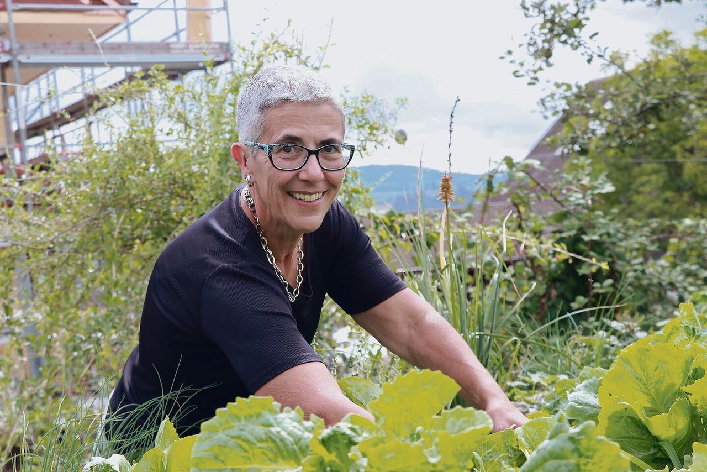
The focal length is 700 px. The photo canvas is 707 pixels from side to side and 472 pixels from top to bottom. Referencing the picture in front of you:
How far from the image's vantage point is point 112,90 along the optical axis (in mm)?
3895

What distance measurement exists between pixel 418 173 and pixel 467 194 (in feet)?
6.80

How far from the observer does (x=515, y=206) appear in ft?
16.9

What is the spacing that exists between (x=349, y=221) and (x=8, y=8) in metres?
5.15

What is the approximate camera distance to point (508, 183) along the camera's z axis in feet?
17.7

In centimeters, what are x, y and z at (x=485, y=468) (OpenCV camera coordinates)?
(18, 32, 98)

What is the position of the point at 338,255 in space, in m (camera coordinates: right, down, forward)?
(-0.05, 0.06, 2.17)

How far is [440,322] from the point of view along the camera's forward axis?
2.02 meters

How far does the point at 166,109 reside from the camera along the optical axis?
12.6 feet

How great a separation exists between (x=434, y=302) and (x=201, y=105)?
1817 mm

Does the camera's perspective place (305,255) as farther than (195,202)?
No

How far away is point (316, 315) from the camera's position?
85.4 inches

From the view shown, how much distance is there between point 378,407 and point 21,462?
3.05 ft

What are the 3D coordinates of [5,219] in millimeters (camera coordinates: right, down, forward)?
(-1911, -93, 3863)

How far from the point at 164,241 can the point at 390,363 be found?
1675 millimetres

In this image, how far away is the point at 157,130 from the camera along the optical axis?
3.73 metres

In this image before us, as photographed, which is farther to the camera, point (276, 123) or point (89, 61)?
point (89, 61)

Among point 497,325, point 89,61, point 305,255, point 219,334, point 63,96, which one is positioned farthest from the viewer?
point 89,61

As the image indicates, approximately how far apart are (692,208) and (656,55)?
20.4 ft

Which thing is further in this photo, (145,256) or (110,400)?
(145,256)

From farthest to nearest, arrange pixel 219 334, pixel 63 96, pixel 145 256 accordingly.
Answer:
pixel 63 96 → pixel 145 256 → pixel 219 334

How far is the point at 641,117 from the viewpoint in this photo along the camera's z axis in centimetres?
643

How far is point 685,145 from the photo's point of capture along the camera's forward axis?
38.0ft
